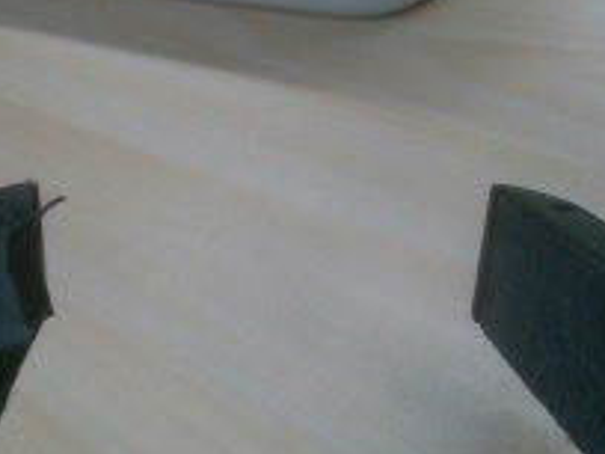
<question>I'd like the distance from the camera to the surface at 265,111.</question>
<answer>Approx. 8 in</answer>
<question>Which is nearer in depth, the surface at 532,413 or the surface at 395,143?</question>
<answer>The surface at 532,413</answer>
<question>From this vantage point, how far off is the surface at 496,360?</question>
<answer>Approx. 6 in</answer>
<question>What depth does the camera see the surface at 131,57 at?</question>
<answer>Approx. 9 in</answer>
<question>Tell me which of the surface at 229,446 and the surface at 520,1 is more distant from the lens.</question>
<answer>The surface at 520,1</answer>
<question>how far apart the surface at 131,57 and the surface at 229,446</question>
<answer>Approx. 6 in</answer>
<question>distance the surface at 265,111 and the surface at 532,413</question>
<answer>Approx. 5 in</answer>
